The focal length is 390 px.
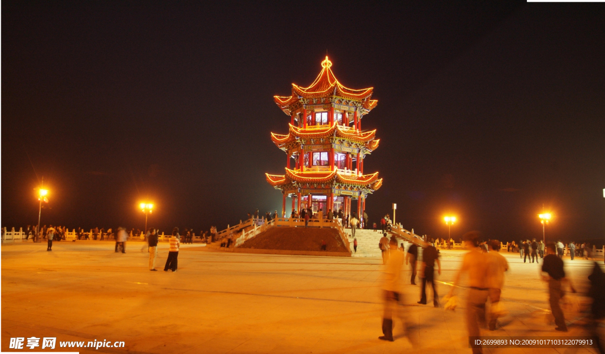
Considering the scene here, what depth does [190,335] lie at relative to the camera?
6.30 metres

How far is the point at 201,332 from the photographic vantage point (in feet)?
21.3

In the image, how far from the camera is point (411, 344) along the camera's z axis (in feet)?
20.1

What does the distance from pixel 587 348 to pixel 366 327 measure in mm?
3402

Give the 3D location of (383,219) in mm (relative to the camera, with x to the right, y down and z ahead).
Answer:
(6785, 3579, 32812)

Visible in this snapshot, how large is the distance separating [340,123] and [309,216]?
1171 centimetres

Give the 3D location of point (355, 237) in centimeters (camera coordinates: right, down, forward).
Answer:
(418, 471, 3045)

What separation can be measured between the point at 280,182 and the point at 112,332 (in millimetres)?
32570

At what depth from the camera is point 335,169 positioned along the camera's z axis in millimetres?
35594

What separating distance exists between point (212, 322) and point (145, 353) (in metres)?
1.73

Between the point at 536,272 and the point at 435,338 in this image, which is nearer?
the point at 435,338

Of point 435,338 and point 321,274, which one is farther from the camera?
point 321,274

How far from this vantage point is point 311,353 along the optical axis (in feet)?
18.1

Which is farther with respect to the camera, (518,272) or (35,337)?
(518,272)

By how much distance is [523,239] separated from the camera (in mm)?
63594

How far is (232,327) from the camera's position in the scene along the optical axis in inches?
269

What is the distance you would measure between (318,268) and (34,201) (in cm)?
7946

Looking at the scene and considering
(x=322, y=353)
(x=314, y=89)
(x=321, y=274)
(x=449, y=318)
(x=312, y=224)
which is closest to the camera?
(x=322, y=353)

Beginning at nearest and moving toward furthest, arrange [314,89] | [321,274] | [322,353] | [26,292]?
[322,353], [26,292], [321,274], [314,89]

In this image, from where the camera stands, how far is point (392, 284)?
6.29 meters

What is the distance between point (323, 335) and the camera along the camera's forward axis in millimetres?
6418

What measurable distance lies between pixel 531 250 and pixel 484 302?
24298 millimetres

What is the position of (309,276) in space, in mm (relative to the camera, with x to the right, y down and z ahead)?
(248, 3629, 14258)
